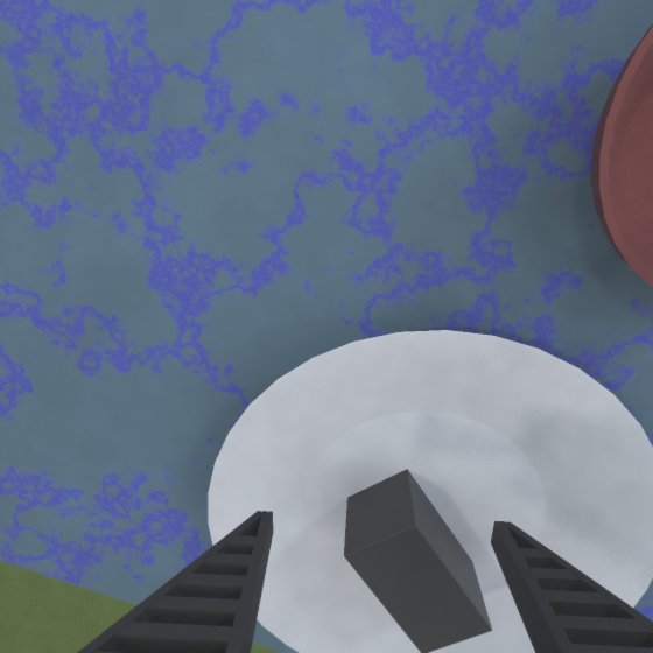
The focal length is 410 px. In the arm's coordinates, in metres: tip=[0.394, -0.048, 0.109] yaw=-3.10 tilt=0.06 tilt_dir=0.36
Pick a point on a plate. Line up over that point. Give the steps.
Plate: pixel (464, 456)
Going straight down, the gripper lands at: (374, 373)
Error right in the picture ≈ 0.056 m
Error up in the picture ≈ -0.054 m
Picture right, in the arm's axes = (cos(yaw), sin(yaw)) = (cos(-3.10), sin(-3.10)) = (-0.999, -0.042)
Picture up, in the arm's axes = (-sin(yaw), cos(yaw)) = (0.042, -0.999)
Move = error right * picture right + error up * picture up = 0.056 * (-0.999, -0.042) + (-0.054) * (0.042, -0.999) = (-0.058, 0.052) m
Goal = tip + move = (0.394, -0.048) + (-0.058, 0.052) = (0.336, 0.004) m
Length of the move = sqrt((-0.058)^2 + 0.052^2) = 0.078 m
Already lined up (within 0.02 m)? 0.078 >= 0.02, so no
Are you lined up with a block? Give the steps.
Block: pixel (414, 563)
Going straight down, the gripper lands at: (374, 373)
Error right in the picture ≈ 0.025 m
Error up in the picture ≈ -0.090 m
Picture right, in the arm's axes = (cos(yaw), sin(yaw)) = (cos(-3.10), sin(-3.10)) = (-0.999, -0.042)
Picture up, in the arm's axes = (-sin(yaw), cos(yaw)) = (0.042, -0.999)
Move = error right * picture right + error up * picture up = 0.025 * (-0.999, -0.042) + (-0.090) * (0.042, -0.999) = (-0.029, 0.089) m
Goal = tip + move = (0.394, -0.048) + (-0.029, 0.089) = (0.365, 0.041) m
Length of the move = sqrt((-0.029)^2 + 0.089^2) = 0.094 m
Lined up (within 0.02 m)? 0.094 >= 0.02, so no
